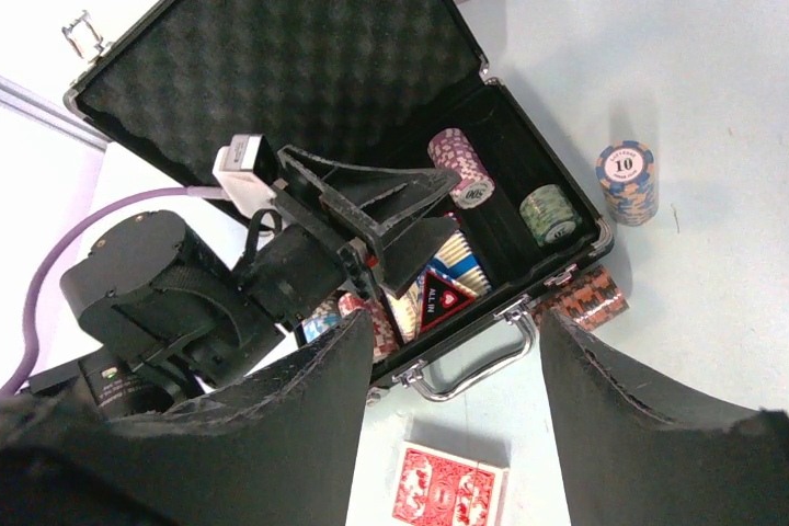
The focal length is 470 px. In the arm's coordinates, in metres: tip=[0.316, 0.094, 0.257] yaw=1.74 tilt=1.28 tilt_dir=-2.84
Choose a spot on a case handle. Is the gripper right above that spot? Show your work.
Case handle: pixel (515, 315)
Going straight down, the gripper lands at: (600, 392)
Error right in the picture ≈ -0.053 m
Error up in the picture ≈ 0.060 m
Picture right, in the arm's axes = (cos(yaw), sin(yaw)) = (cos(1.74), sin(1.74)) = (-0.168, 0.986)
Picture up, in the arm's axes = (-sin(yaw), cos(yaw)) = (-0.986, -0.168)
Move = error right · picture right + error up · picture up = -0.053 · (-0.168, 0.986) + 0.060 · (-0.986, -0.168) = (-0.050, -0.062) m
Goal = tip + move = (0.316, 0.094) + (-0.050, -0.062) = (0.266, 0.032) m
Length of the move = √((-0.050)² + (-0.062)²) = 0.080 m
Lined up (within 0.02 m)? 0.080 ≥ 0.02, so no
